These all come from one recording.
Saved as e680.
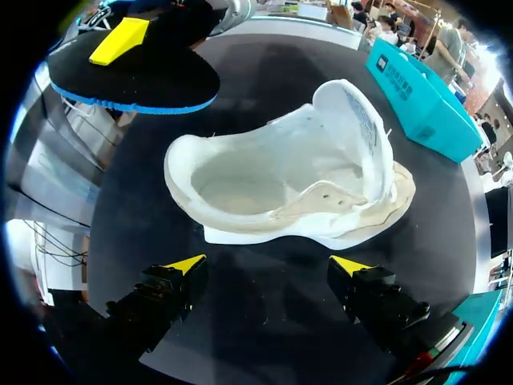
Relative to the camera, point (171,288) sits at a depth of 6 cm.
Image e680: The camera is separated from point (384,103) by 31 cm.
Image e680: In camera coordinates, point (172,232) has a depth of 20 cm.
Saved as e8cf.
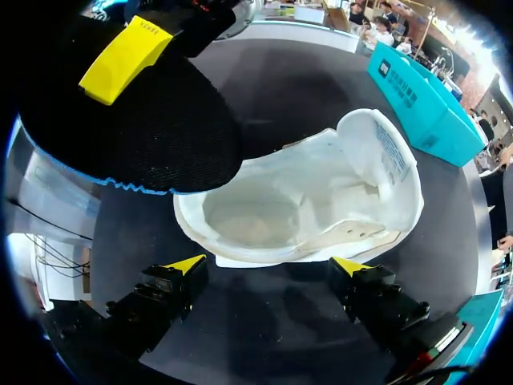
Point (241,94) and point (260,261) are 33 cm apart.
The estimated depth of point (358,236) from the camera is 10 cm.
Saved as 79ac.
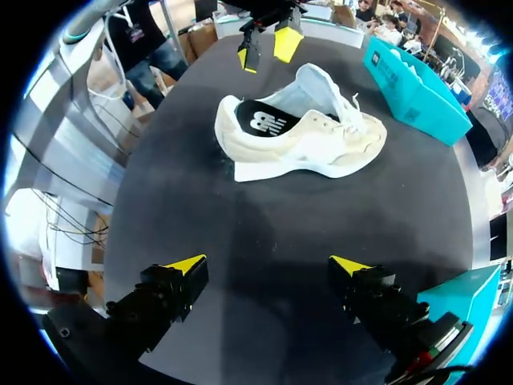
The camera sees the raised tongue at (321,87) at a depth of 17 cm.
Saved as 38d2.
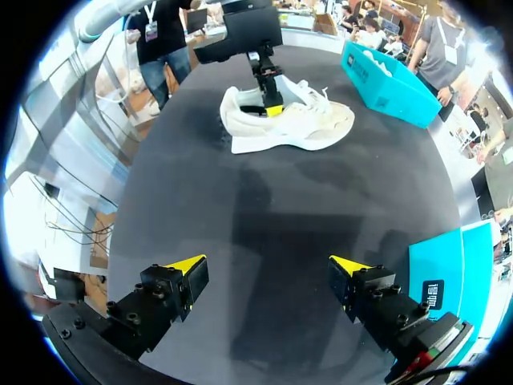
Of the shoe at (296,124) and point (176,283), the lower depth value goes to point (176,283).
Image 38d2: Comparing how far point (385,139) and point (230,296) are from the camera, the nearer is point (230,296).
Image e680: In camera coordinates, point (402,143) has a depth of 26 cm.
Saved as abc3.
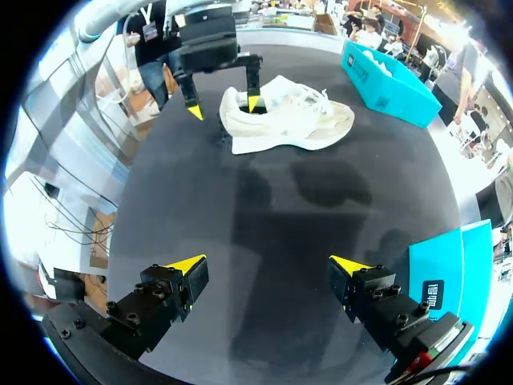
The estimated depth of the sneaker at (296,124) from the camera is 27 cm.
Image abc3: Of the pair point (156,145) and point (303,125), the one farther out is point (156,145).
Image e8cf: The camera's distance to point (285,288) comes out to 18 cm.
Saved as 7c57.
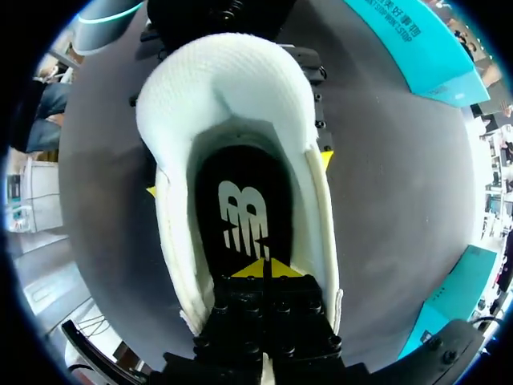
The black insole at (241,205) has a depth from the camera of 10 cm.
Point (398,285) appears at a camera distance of 17 cm.
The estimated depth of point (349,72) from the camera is 15 cm.
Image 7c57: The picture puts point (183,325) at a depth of 15 cm.
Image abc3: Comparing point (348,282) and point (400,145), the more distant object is point (400,145).
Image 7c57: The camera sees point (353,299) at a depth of 17 cm.
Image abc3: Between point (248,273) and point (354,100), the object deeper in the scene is point (354,100).
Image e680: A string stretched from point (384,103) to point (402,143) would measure 13 cm.
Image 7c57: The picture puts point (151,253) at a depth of 14 cm.
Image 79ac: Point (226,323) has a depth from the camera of 19 cm.
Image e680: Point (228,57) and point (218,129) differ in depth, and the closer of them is point (218,129).
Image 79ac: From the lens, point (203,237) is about 24 cm away.
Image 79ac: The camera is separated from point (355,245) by 23 cm.
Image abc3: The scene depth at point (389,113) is 40 cm.
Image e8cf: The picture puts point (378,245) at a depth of 15 cm.
